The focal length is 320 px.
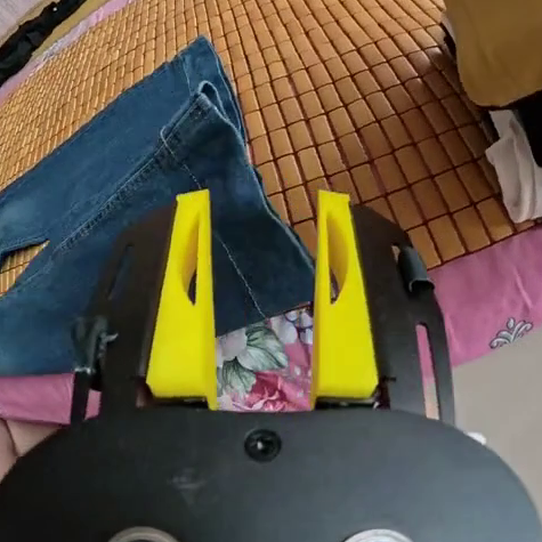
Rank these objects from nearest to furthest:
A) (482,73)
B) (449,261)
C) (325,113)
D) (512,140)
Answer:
1. (482,73)
2. (512,140)
3. (449,261)
4. (325,113)

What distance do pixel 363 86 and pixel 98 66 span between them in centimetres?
55.5

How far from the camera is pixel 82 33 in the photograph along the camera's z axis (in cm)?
60.5

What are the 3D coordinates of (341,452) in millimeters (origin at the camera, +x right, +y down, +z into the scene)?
(12, 31, 51)

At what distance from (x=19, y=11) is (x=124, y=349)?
7.208 feet

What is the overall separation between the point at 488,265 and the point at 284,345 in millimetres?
184

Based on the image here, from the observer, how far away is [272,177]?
31.1 centimetres

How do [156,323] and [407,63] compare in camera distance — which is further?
[407,63]

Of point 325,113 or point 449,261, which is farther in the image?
point 325,113

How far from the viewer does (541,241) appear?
8.43 inches

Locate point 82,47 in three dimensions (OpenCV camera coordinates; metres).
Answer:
(-0.479, -0.530, 0.577)

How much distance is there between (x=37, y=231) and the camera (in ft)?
1.433

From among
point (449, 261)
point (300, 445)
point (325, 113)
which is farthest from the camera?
point (325, 113)

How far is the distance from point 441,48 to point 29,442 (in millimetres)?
1015

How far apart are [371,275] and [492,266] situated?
0.210 m

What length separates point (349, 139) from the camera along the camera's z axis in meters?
0.290

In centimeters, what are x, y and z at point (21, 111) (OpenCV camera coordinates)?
(-67.3, -38.4, 61.7)

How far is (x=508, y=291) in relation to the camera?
0.224 m

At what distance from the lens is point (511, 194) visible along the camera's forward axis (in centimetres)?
20.6

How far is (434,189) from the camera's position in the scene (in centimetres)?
25.4

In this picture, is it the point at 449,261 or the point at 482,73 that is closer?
the point at 482,73

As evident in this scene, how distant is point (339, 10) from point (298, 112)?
186 millimetres

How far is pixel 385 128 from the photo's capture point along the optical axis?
27.8cm
